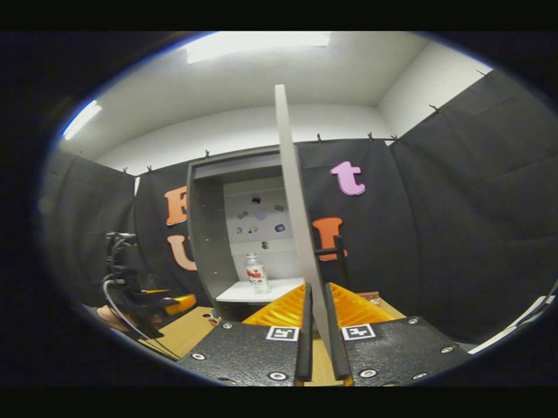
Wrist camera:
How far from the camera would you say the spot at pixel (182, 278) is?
105.5 cm
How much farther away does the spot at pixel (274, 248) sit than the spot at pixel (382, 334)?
86.0 cm
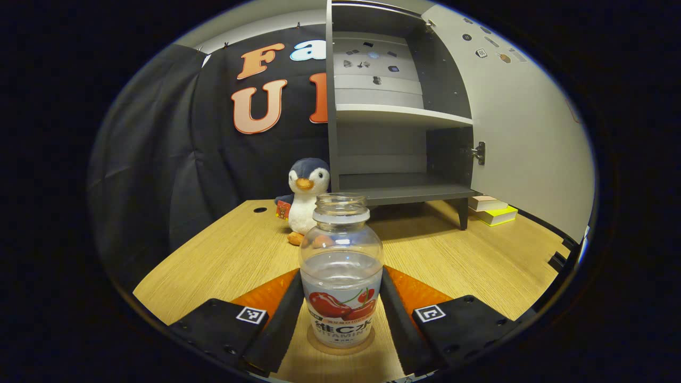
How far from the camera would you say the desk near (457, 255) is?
28.9 cm
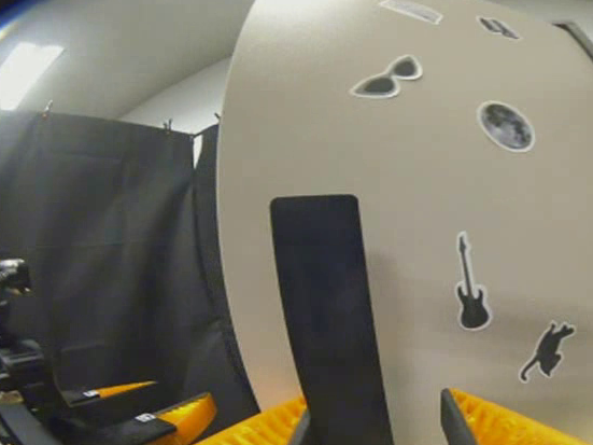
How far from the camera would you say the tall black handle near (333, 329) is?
11.4 cm
